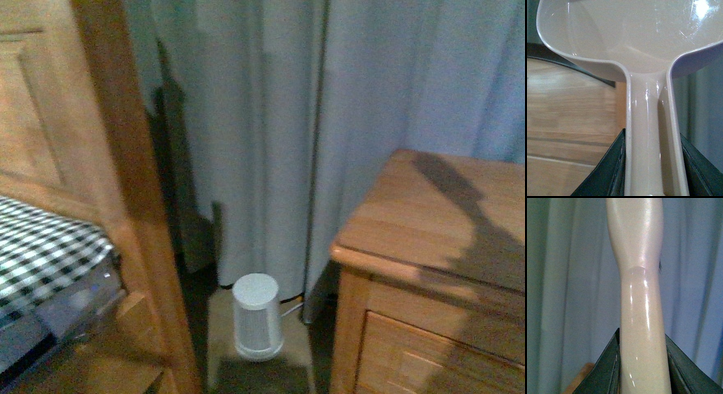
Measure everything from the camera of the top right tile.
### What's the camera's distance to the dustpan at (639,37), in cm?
The dustpan at (639,37) sits about 18.6 centimetres away.

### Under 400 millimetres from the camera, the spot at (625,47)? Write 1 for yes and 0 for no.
1

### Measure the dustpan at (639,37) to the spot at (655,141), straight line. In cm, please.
Close to 13.5 centimetres.

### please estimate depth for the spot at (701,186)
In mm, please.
Roughly 61 millimetres from the viewpoint.

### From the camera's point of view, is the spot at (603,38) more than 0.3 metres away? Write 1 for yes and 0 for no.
0

